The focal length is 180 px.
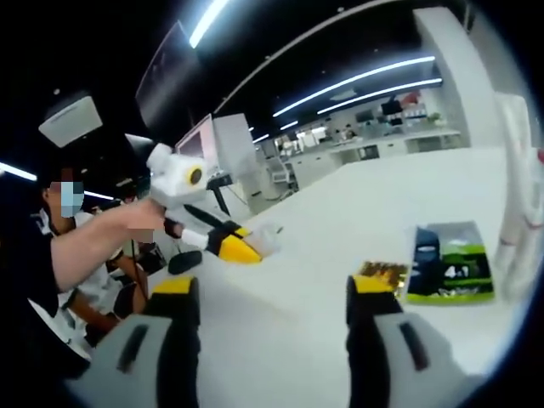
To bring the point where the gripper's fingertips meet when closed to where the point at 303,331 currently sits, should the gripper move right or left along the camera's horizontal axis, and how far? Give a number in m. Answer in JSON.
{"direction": "right", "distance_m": 0.022}

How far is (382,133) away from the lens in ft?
11.844

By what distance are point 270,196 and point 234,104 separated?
2.479m

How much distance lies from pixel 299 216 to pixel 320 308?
31.8cm

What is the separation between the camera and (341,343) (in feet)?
0.380

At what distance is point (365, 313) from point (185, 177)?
0.222 m

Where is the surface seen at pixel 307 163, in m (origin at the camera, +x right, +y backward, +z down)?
(0.569, -2.752, -0.602)

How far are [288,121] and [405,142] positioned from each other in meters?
3.645

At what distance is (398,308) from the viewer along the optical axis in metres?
0.056

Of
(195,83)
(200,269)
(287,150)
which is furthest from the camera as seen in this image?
(287,150)

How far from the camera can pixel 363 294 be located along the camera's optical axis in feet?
0.249

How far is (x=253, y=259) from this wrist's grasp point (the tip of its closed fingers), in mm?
83

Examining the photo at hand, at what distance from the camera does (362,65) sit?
2704 mm

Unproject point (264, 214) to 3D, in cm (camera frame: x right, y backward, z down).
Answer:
(-2.2, -59.0, 4.3)

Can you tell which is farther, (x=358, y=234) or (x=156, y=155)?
(x=358, y=234)

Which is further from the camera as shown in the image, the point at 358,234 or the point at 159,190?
the point at 358,234

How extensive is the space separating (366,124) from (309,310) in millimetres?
4871

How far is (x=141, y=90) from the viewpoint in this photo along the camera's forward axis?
633 mm

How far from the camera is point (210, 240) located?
19.8 cm

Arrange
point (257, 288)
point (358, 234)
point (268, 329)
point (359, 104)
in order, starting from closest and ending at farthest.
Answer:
point (268, 329), point (257, 288), point (358, 234), point (359, 104)

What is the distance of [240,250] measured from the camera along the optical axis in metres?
0.201

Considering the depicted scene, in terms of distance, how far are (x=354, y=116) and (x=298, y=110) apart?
1.559 meters

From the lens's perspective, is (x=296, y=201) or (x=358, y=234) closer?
(x=358, y=234)

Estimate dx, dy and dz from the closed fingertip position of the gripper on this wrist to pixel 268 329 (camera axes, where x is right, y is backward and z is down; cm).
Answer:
(-1.5, -3.6, 8.9)

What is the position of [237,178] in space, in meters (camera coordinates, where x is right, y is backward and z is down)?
(-0.801, -4.161, -0.537)

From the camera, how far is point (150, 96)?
0.622 m

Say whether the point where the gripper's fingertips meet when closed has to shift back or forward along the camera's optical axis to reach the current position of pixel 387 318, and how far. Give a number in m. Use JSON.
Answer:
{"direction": "back", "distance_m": 0.076}
